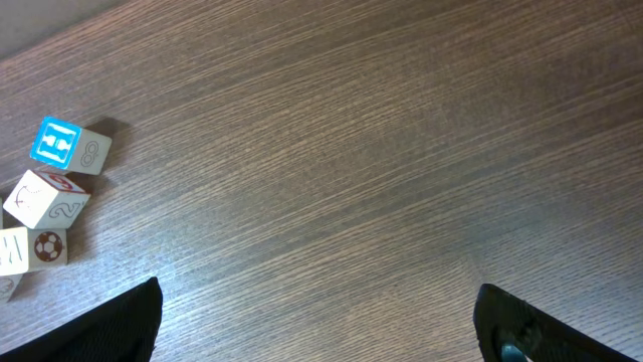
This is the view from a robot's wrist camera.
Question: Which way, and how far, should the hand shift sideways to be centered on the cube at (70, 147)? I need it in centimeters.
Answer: left 16.6 centimeters

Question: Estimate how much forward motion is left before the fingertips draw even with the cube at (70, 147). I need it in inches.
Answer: 5.2 inches

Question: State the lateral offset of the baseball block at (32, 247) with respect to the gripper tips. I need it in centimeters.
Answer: left 18.9 centimeters

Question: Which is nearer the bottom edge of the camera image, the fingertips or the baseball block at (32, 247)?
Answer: the fingertips

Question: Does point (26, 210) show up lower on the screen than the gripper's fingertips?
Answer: no

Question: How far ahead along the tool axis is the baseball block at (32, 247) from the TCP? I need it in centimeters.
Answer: 10.1 centimeters

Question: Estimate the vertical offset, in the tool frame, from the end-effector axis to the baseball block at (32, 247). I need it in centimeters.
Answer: down 5.8 centimeters

